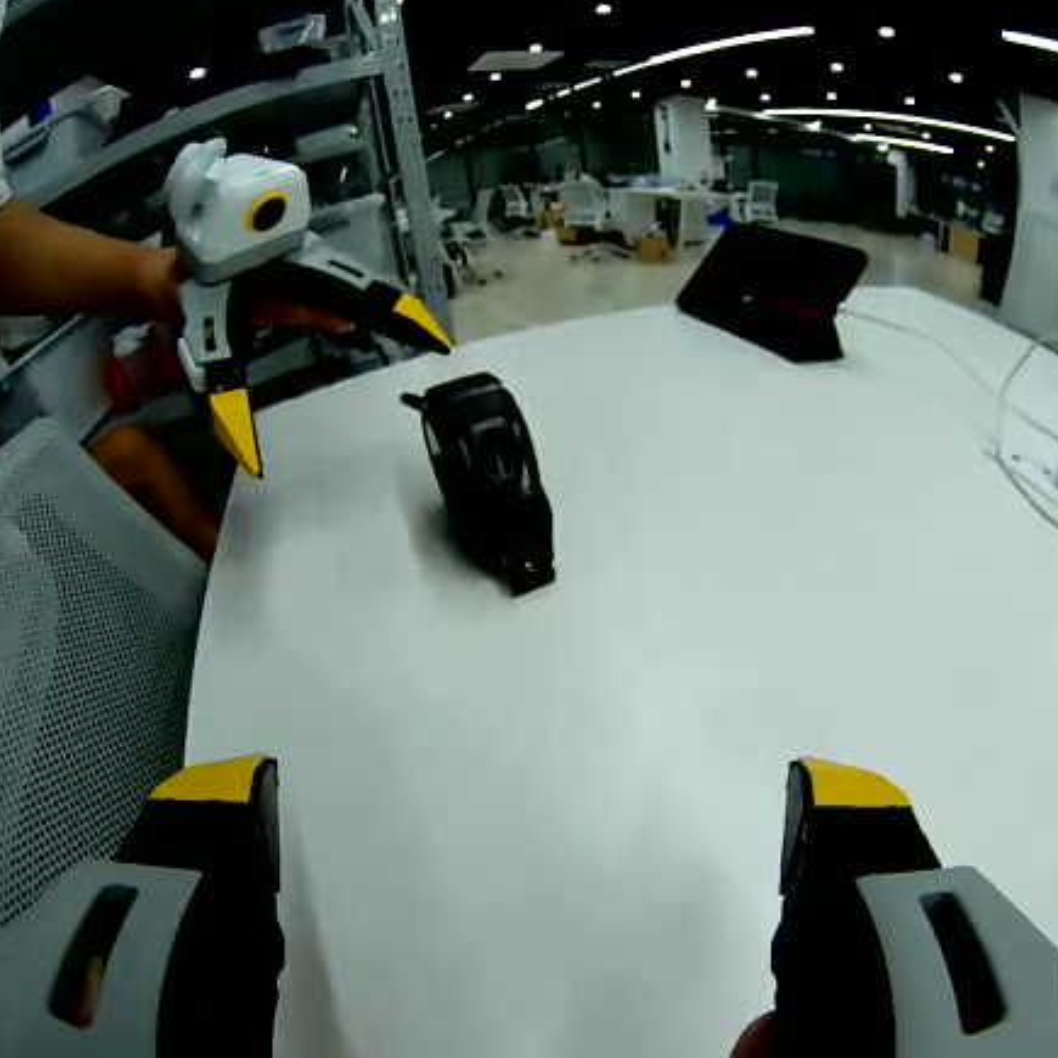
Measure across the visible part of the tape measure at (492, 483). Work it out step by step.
Actual size ~ 11.5 cm
Edges: (452, 379), (534, 590)
Size in the image = sqrt((534 - 452)**2 + (590 - 379)**2) = 226 px
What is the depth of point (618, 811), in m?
0.159
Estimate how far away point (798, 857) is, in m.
0.069
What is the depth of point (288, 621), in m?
0.253
